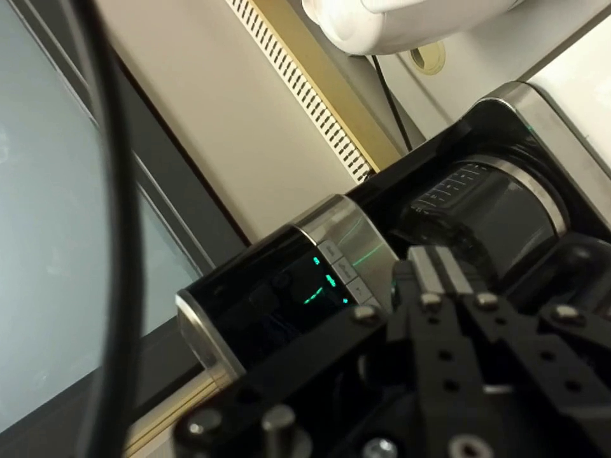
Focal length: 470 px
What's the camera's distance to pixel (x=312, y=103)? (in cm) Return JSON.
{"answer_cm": 70.8}
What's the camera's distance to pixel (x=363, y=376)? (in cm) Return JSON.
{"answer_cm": 12.0}
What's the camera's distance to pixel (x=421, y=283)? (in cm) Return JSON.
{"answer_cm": 14.1}
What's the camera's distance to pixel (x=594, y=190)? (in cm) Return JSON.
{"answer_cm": 38.2}
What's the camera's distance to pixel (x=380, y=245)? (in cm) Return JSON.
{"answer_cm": 31.9}
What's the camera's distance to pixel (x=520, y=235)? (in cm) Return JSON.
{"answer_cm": 37.0}
